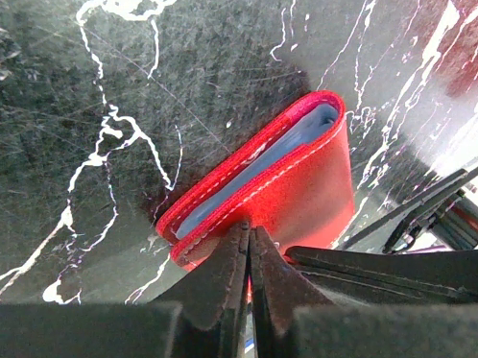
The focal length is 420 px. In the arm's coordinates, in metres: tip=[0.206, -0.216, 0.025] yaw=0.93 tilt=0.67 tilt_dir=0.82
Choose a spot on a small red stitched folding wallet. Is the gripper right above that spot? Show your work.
Small red stitched folding wallet: pixel (279, 186)
Where the gripper would land: (223, 203)
Offset right in the image ≈ 0.013 m
Offset up in the image ≈ 0.016 m
Image right, in the arm's axes = (cos(yaw), sin(yaw)) = (cos(0.93), sin(0.93)) = (0.598, 0.802)
Image up, in the arm's axes = (-sin(yaw), cos(yaw)) = (-0.802, 0.598)
Move = offset right × image right + offset up × image up = 0.013 × (0.598, 0.802) + 0.016 × (-0.802, 0.598) = (-0.005, 0.020) m
New position = tip + move = (0.206, -0.216) + (-0.005, 0.020) = (0.201, -0.196) m
Distance to move = √((-0.005)² + 0.020²) = 0.021 m
Lined up (within 0.02 m)? 0.021 ≥ 0.02, so no
